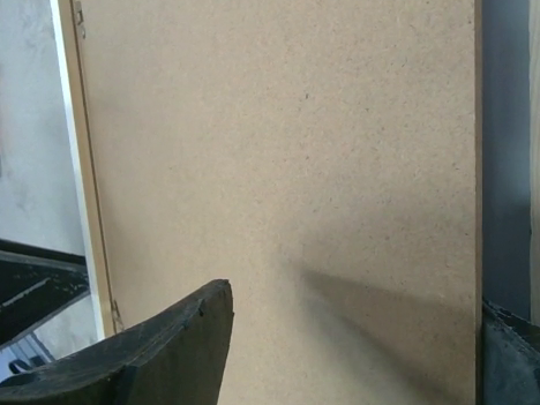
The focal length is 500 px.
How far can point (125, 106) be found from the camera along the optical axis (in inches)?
11.00

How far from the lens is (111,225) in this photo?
32.6cm

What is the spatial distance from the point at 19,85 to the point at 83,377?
1.663 feet

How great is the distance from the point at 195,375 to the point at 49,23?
38.7 centimetres

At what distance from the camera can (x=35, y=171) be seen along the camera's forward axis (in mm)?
518

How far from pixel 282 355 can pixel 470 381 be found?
0.087m

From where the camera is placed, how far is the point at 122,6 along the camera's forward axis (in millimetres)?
265

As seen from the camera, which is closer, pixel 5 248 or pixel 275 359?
pixel 275 359

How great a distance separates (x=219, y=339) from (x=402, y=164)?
0.066 metres

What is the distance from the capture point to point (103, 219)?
33.8 centimetres

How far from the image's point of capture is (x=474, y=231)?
0.360 feet

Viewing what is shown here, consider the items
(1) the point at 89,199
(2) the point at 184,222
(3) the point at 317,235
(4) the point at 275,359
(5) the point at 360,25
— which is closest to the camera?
(5) the point at 360,25

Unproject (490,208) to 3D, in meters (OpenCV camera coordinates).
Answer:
(0.059, 0.002, 0.126)

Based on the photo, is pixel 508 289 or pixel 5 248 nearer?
pixel 508 289

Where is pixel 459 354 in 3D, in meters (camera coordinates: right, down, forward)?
(0.045, 0.036, 0.114)

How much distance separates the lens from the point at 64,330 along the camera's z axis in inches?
21.09

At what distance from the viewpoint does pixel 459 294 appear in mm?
114

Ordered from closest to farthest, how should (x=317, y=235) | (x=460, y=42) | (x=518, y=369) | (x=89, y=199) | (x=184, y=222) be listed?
(x=518, y=369) → (x=460, y=42) → (x=317, y=235) → (x=184, y=222) → (x=89, y=199)

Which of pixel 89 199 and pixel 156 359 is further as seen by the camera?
pixel 89 199

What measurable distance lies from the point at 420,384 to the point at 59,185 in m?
0.405

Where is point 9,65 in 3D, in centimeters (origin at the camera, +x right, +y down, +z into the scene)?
(-25.2, -13.5, 53.0)

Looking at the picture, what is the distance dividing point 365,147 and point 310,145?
2.4 cm

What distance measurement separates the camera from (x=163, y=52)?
9.20 inches
